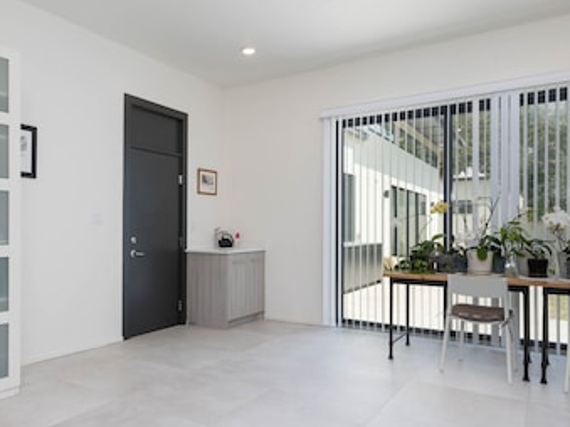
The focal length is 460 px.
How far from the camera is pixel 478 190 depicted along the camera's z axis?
4.67 m

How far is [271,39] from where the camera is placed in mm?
4546

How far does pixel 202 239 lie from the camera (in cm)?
564

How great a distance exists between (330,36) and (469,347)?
3260mm

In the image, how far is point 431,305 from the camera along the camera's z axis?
495 centimetres

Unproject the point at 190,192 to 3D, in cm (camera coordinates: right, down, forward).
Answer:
(-117, -25, 545)

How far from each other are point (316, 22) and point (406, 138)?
61.8 inches

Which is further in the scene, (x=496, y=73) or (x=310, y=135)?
(x=310, y=135)

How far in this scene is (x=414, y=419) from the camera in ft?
9.32

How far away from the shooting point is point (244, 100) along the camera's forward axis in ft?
19.5

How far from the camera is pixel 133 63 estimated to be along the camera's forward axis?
4.71 meters

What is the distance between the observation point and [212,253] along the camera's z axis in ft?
16.9

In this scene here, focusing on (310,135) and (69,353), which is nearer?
(69,353)

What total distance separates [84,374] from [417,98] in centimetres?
405

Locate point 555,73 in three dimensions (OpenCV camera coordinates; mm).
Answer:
(2312, -1216, 4328)

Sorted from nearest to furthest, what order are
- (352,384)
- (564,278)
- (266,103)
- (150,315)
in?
(352,384) < (564,278) < (150,315) < (266,103)

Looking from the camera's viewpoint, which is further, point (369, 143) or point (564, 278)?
point (369, 143)

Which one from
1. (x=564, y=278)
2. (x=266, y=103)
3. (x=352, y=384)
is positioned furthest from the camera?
(x=266, y=103)

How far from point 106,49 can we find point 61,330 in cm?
273

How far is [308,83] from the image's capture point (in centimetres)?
553

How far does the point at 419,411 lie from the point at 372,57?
365 centimetres

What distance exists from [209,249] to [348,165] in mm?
1938

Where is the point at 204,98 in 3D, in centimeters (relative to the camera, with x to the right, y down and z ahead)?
(-105, -145, 573)
